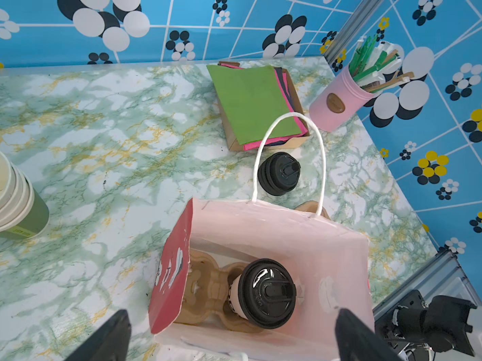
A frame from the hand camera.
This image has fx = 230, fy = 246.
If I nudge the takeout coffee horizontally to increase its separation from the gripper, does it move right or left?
right
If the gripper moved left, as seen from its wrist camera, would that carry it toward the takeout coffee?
no
